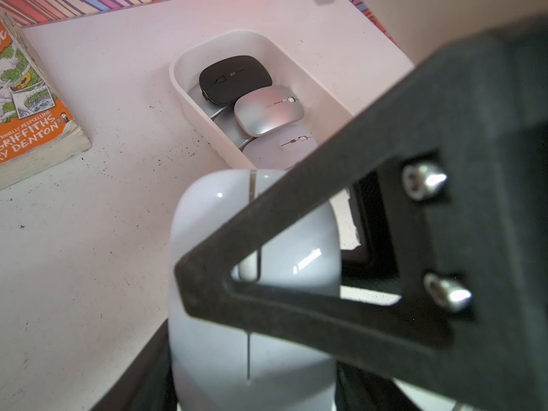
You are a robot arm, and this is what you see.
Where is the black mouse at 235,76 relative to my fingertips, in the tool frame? left: 37 millimeters; up: 89 millimeters; forward: 288 millimeters
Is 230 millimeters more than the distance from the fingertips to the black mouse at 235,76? no
